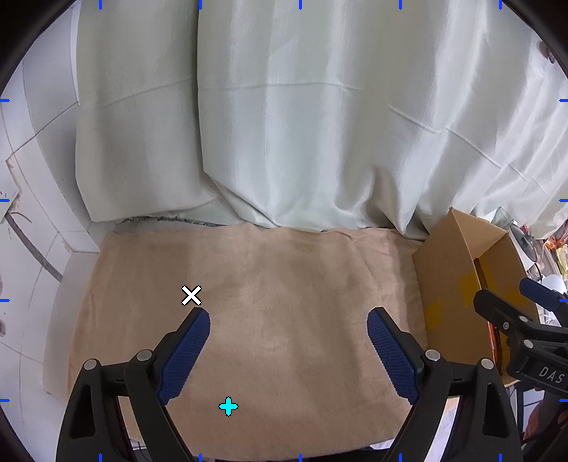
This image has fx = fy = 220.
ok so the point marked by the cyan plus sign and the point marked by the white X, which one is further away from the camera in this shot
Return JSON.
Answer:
{"result": "point marked by the white X"}
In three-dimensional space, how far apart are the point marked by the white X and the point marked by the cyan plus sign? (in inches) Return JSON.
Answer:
{"result_in": 7.7}
